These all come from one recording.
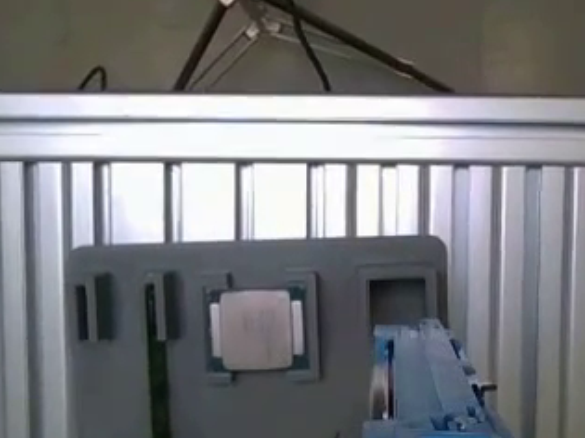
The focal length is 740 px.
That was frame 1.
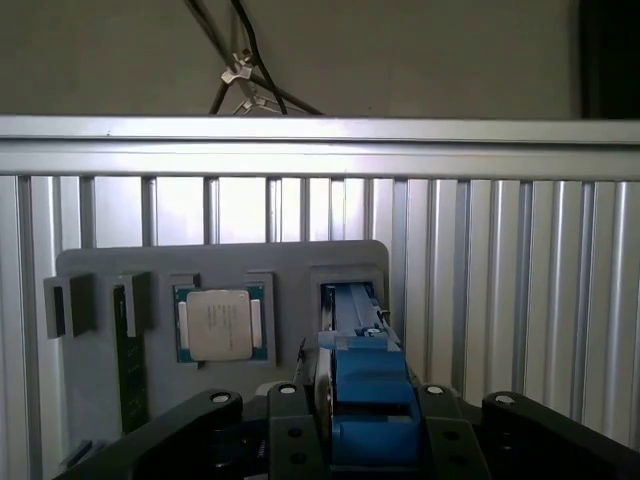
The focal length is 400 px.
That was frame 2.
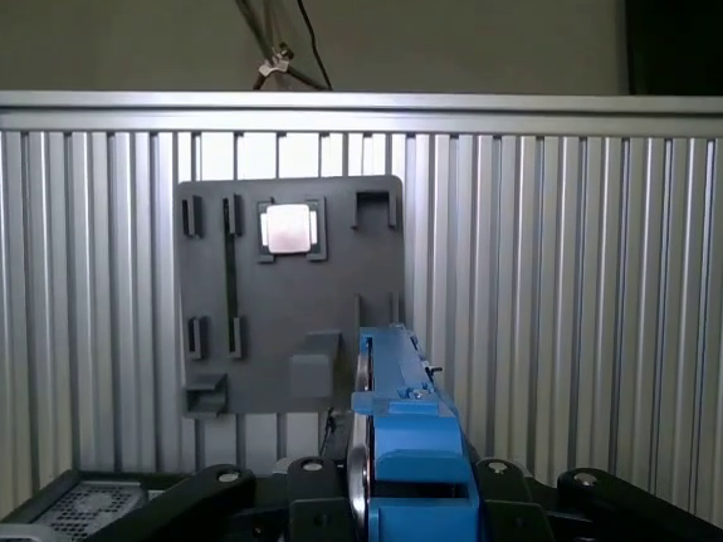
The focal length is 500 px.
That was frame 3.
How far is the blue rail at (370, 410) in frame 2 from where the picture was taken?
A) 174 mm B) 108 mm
B
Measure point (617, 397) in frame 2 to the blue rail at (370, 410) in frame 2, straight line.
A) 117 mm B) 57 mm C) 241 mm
C
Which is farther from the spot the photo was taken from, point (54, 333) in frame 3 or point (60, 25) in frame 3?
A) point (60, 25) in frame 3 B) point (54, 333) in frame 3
A
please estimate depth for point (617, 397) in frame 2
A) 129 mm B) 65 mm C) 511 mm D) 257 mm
D
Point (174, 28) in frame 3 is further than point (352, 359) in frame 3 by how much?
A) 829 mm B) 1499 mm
A
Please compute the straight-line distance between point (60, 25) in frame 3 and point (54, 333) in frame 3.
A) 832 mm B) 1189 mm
B
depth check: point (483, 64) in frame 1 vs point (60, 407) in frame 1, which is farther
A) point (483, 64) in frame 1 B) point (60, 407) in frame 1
A
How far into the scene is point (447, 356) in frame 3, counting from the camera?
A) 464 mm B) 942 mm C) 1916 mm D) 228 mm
A
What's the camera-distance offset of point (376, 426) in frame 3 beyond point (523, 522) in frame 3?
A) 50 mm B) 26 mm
B
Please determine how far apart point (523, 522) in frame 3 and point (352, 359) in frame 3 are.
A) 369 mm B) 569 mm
A
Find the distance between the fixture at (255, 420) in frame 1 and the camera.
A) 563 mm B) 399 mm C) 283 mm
B
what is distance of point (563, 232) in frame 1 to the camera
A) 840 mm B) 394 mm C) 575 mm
B
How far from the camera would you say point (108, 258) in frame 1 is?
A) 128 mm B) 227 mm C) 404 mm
C
